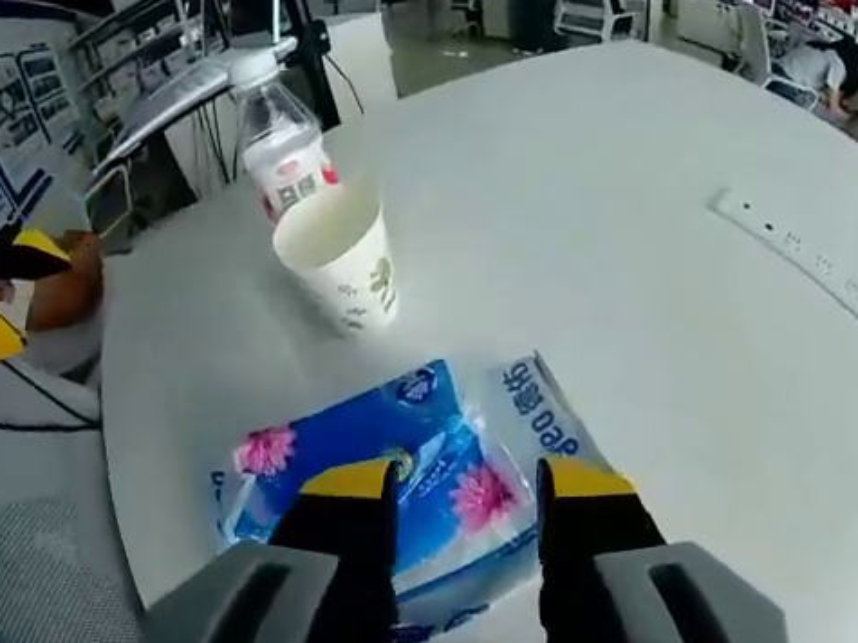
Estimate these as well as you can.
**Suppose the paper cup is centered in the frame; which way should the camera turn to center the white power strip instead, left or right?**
Right.

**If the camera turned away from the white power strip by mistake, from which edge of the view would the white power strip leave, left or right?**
Right.

